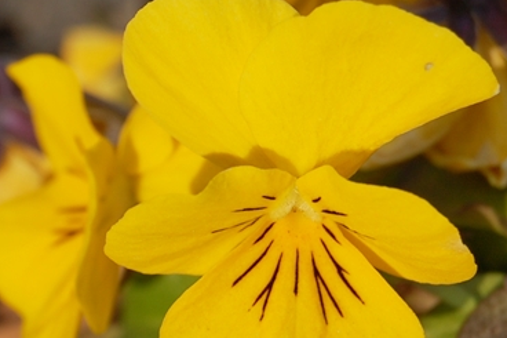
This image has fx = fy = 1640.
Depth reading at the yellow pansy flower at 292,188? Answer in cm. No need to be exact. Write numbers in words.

Seventeen centimetres

